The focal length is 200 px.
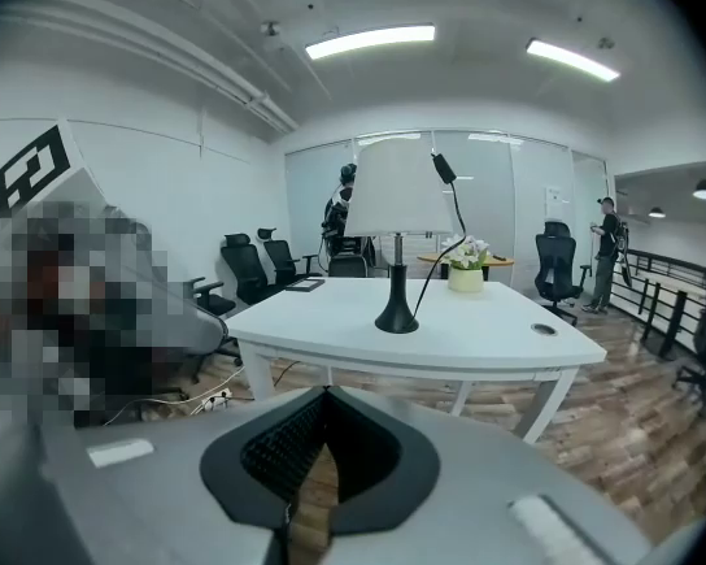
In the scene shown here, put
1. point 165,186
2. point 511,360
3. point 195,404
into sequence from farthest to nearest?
point 165,186, point 195,404, point 511,360

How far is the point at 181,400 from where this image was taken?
2.900 ft

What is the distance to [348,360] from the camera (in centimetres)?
35.1

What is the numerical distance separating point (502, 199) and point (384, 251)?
5.493 ft

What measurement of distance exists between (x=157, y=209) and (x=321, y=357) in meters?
2.01

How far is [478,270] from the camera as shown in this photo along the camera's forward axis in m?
0.61

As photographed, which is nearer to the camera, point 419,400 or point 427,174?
point 427,174

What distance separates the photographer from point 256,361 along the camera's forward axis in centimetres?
43.6

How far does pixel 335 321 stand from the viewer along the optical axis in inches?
17.43

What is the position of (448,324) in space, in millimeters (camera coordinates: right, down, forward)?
(211, 89, 409)

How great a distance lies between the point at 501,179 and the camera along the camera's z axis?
2041mm

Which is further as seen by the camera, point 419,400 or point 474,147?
point 474,147

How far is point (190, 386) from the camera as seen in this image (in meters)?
1.04

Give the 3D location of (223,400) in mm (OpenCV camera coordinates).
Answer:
(-787, 727, 936)

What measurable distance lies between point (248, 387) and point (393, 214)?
1.38m

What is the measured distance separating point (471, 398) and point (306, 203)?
9.908 ft

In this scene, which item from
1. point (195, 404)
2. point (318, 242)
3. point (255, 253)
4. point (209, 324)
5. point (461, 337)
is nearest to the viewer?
point (209, 324)

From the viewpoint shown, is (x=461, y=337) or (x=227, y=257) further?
(x=227, y=257)

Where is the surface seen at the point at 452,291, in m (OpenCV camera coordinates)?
(0.338, 0.028, 0.639)

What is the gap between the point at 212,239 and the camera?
1.78 m

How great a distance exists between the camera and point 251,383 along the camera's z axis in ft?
1.50

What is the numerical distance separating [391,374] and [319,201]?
112.55 inches

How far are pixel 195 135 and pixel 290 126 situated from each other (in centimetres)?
154.2
